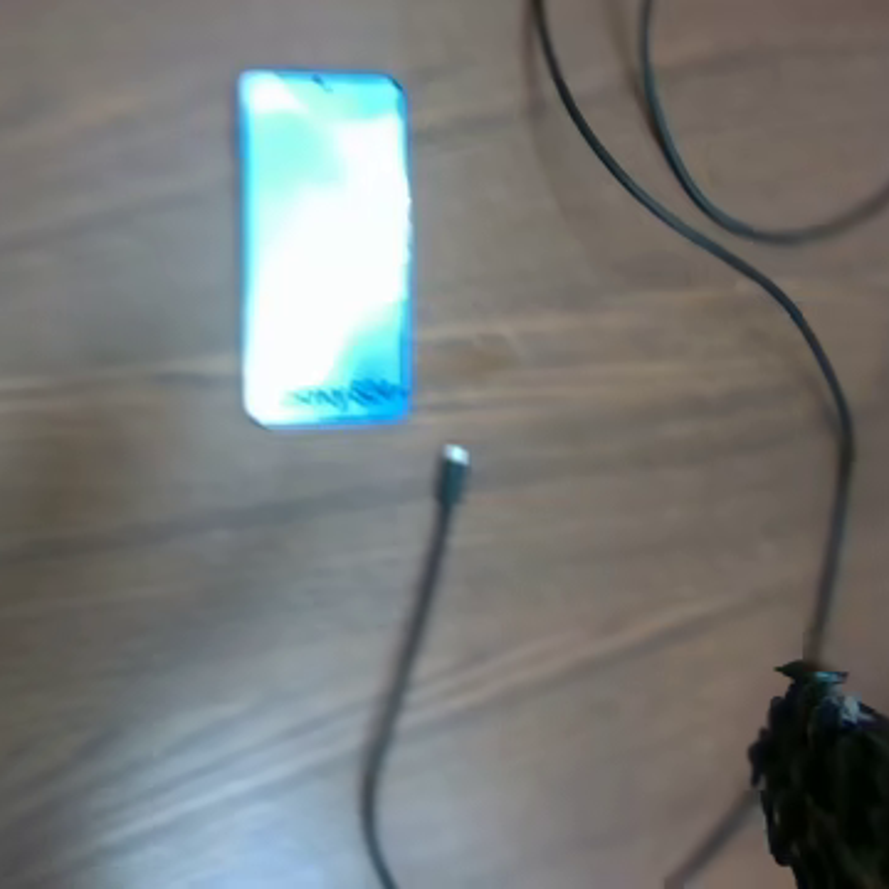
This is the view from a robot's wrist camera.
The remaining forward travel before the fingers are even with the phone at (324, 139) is 31.5 cm.
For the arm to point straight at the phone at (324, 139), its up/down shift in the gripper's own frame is 3.7 cm up.
